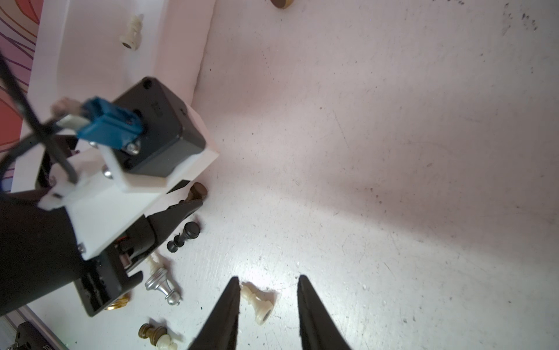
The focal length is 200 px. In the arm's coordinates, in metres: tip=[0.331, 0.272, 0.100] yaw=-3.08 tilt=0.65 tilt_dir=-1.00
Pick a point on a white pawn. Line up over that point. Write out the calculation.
White pawn: pixel (263, 306)
Spot straight below the gripper: (305, 243)
Gap right in the picture ≈ -0.043 m
Gap up in the picture ≈ -0.061 m
Picture right, in the arm's axes = (cos(yaw), sin(yaw)) = (cos(-3.08), sin(-3.08)) = (-0.998, -0.062)
Picture up, in the arm's axes = (-sin(yaw), cos(yaw)) = (0.062, -0.998)
Move = gap right * picture right + gap up * picture up = -0.043 * (-0.998, -0.062) + (-0.061) * (0.062, -0.998) = (0.039, 0.064) m
Goal = tip + move = (0.331, 0.272) + (0.039, 0.064) = (0.370, 0.336) m
Length of the move = sqrt(0.039^2 + 0.064^2) = 0.075 m
Lined up before moving (within 0.02 m)? 0.075 >= 0.02, so no
